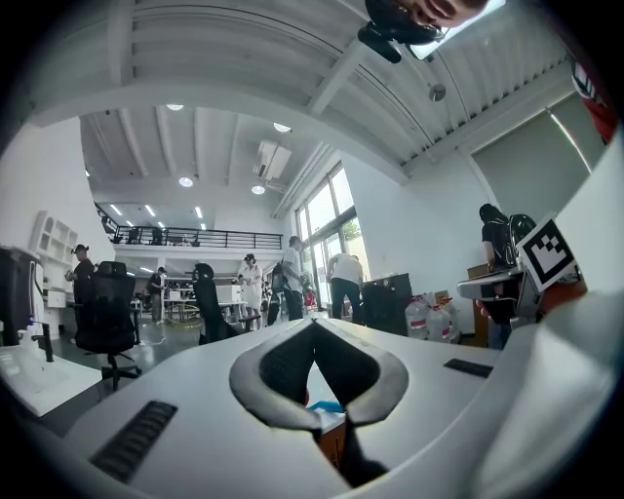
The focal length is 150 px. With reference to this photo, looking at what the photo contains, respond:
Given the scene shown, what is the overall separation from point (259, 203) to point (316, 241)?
3.911 m

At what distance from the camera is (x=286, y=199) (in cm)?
632.2

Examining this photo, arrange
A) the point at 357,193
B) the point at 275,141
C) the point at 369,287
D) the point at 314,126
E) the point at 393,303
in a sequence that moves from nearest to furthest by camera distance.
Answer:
the point at 314,126 < the point at 393,303 < the point at 369,287 < the point at 357,193 < the point at 275,141

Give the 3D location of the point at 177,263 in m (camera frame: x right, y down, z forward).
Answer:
(-6.081, 0.743, 5.247)

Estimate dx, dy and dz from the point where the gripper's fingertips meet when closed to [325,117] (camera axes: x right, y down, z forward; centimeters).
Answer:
(12.1, -147.5, 119.5)

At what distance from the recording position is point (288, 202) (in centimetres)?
648.7

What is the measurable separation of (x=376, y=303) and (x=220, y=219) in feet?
22.746

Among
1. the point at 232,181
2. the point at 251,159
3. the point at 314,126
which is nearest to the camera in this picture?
the point at 314,126

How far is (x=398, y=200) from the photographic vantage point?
251.0cm

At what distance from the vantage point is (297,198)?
20.151 ft

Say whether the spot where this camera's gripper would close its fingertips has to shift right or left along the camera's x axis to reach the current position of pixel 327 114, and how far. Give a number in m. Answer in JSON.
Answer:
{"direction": "right", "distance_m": 0.149}

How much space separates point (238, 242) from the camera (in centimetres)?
633.6

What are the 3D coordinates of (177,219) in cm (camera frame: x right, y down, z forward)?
(-602.8, -122.3, 516.2)

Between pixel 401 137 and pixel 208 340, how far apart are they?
11.273 ft

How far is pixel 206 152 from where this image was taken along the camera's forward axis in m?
4.491

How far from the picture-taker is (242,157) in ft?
16.892

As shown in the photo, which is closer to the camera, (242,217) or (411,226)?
(411,226)

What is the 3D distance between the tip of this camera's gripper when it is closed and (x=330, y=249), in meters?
4.816

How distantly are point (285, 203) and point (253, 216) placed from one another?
1.754 m

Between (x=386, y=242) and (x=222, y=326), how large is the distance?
2.904 meters

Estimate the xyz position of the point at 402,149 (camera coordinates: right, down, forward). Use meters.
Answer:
(1.450, -1.598, 1.940)

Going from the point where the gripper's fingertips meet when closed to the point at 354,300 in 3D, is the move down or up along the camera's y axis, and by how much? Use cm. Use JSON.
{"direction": "down", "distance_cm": 77.5}

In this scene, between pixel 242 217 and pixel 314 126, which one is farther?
pixel 242 217

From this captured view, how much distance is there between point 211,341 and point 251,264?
1.985 metres

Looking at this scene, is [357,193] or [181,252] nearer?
[357,193]

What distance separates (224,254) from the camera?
573.1 centimetres

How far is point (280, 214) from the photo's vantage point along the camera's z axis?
7401 mm
